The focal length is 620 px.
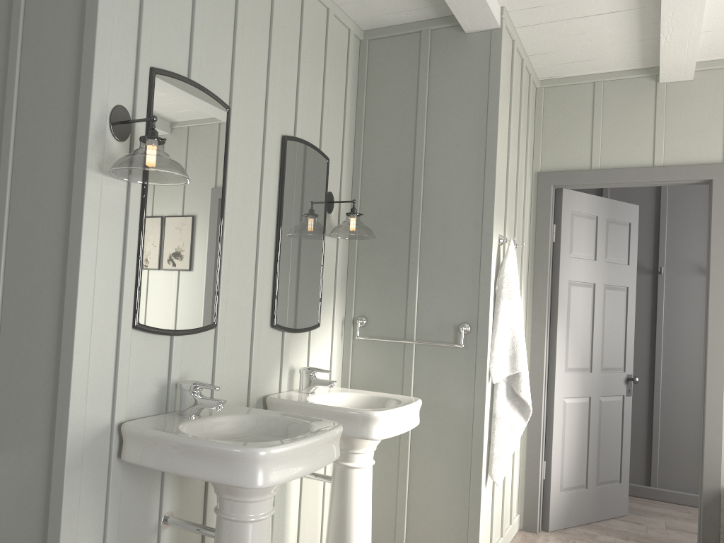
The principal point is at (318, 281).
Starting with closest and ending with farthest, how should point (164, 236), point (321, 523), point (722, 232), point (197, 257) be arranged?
1. point (164, 236)
2. point (197, 257)
3. point (321, 523)
4. point (722, 232)

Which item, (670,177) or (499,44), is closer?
(499,44)

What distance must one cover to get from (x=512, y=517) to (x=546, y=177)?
6.71ft

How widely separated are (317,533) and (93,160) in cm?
218

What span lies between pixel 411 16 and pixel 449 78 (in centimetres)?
38

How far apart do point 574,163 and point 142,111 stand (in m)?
2.81

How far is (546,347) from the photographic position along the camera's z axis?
3.82m

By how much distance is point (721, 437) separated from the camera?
3344mm

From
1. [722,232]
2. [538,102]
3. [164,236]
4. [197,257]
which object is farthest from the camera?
[538,102]

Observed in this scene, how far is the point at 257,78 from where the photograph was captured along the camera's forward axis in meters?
2.54

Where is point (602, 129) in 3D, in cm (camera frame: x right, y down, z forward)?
(170, -91, 374)

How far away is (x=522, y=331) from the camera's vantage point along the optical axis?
10.1 ft

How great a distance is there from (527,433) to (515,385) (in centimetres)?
91

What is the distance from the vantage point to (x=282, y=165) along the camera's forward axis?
8.85 ft

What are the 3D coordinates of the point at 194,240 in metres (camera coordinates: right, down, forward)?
(-0.44, -0.14, 2.19)

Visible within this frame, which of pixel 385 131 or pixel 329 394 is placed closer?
pixel 329 394

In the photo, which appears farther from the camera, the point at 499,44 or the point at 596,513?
the point at 596,513

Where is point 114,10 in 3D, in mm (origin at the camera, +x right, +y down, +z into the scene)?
(-604, -803, 1852)

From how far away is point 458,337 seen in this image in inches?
120

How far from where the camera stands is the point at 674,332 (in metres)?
4.64

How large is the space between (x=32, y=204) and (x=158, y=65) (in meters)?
0.60

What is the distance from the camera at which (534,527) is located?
3.76m

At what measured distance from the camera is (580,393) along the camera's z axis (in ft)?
12.9
